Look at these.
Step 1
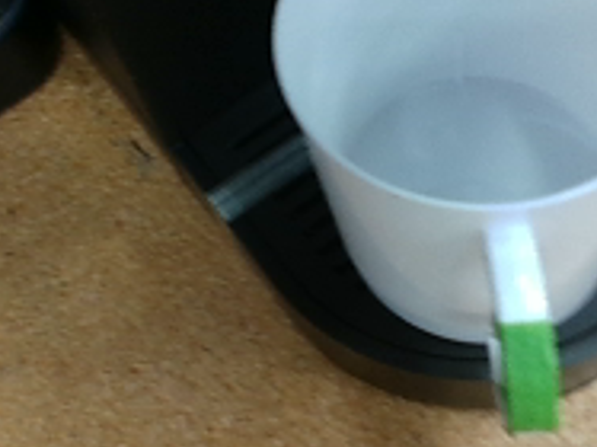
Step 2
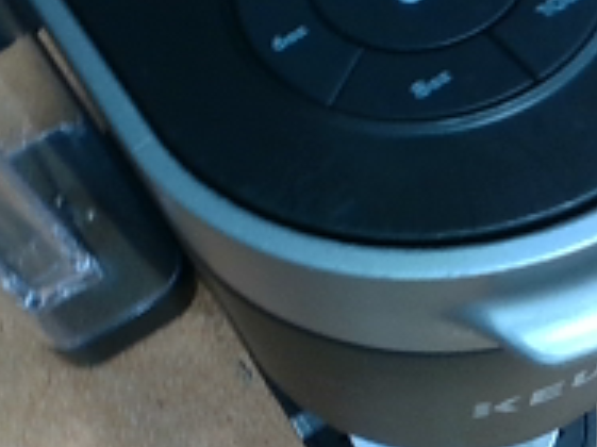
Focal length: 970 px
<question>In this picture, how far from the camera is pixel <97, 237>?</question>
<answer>44.6 cm</answer>
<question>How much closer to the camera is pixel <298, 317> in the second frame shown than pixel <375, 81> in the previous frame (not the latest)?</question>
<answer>6.0 cm</answer>
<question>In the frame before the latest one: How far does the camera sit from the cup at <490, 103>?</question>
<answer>24.3 cm</answer>
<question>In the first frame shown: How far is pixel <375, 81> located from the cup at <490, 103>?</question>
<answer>3.1 cm</answer>
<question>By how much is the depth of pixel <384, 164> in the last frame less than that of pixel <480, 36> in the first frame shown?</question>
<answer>7.7 cm</answer>
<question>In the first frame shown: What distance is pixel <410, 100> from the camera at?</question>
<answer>24.4 cm</answer>
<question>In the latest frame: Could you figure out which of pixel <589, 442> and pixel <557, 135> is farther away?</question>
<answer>pixel <589, 442></answer>
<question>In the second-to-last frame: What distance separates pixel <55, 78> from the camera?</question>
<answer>31.6 cm</answer>
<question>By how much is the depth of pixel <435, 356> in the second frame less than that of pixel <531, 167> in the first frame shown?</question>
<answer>6.3 cm</answer>
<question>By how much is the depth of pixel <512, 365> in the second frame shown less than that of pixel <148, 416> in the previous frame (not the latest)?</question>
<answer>8.3 cm</answer>
